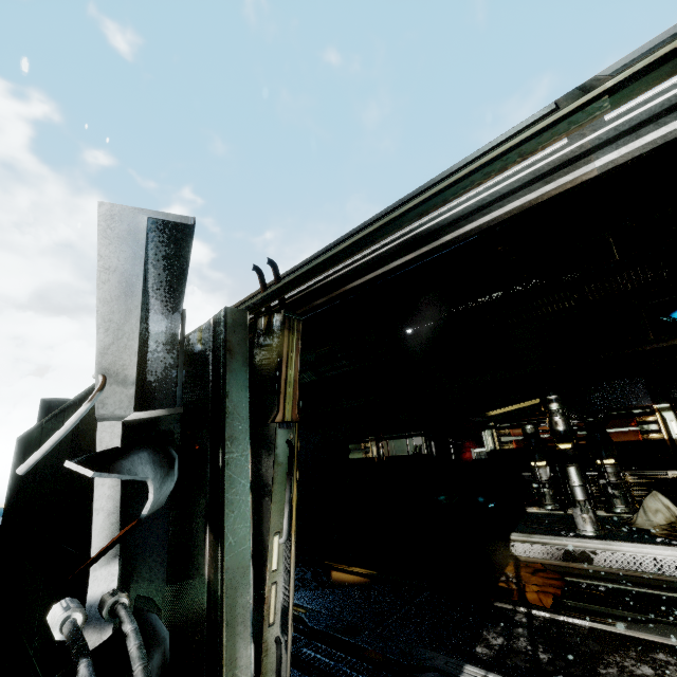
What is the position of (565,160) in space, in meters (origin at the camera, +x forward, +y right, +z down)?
(2.36, 1.58, -1.24)

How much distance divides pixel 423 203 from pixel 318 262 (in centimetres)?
56

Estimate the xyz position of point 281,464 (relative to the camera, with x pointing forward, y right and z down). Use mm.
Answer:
(1828, -306, 683)

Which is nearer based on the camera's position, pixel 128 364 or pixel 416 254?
pixel 128 364

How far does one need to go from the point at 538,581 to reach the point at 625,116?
592cm

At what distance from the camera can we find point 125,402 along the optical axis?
1.33 m

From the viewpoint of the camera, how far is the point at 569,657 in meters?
3.53

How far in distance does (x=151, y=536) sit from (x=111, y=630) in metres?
0.57

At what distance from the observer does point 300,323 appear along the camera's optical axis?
6.65 feet

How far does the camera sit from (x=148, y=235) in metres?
1.28

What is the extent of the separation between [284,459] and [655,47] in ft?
9.28

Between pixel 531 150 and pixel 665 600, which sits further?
pixel 665 600

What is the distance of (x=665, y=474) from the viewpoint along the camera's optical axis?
6527 millimetres

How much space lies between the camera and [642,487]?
6625mm

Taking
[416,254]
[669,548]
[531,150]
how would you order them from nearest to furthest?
[531,150], [416,254], [669,548]

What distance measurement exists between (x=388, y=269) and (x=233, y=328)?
2.12 m

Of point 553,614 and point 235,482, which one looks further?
point 553,614

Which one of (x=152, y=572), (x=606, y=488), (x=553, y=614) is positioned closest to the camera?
(x=152, y=572)

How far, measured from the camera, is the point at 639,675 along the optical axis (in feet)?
10.5

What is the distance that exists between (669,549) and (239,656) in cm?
657

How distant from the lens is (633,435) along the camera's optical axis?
22.6 ft

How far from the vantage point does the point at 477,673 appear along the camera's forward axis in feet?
11.0

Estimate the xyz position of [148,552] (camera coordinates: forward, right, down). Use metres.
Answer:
(1.88, -1.05, 1.19)
